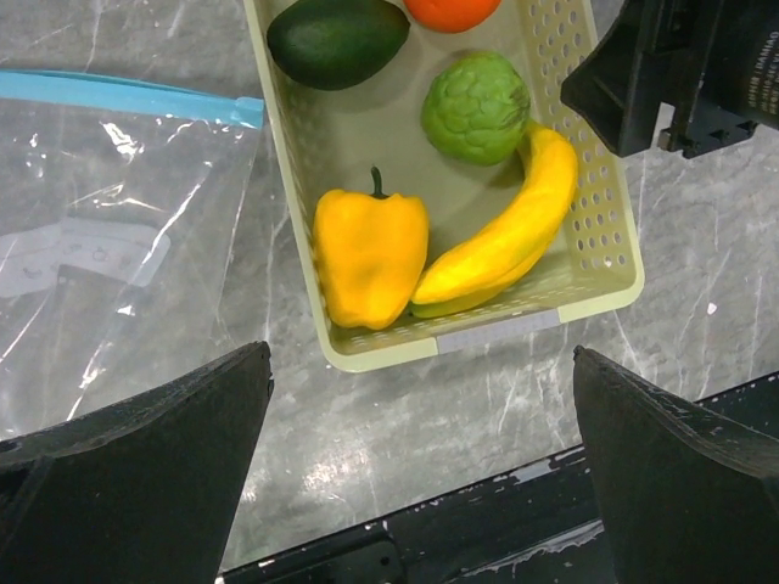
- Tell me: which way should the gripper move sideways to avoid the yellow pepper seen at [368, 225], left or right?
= right
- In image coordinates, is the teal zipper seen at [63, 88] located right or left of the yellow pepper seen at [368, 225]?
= left
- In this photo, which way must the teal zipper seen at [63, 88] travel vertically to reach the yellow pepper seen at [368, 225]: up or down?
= down
